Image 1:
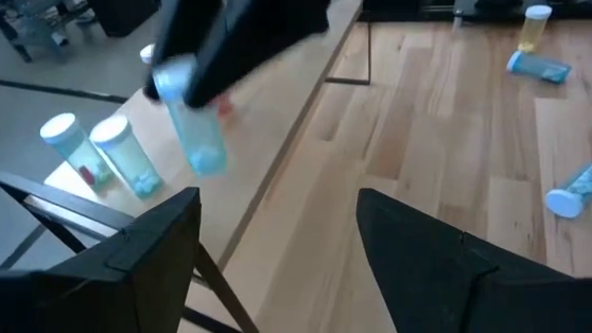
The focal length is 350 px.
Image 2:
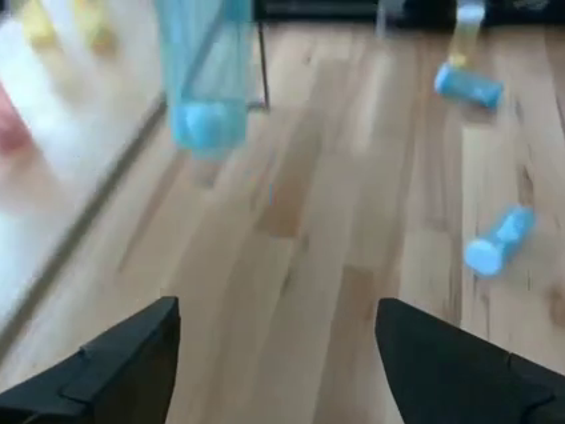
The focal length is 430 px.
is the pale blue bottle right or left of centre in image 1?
Left.

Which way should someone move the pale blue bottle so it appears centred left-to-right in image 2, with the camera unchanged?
Left.

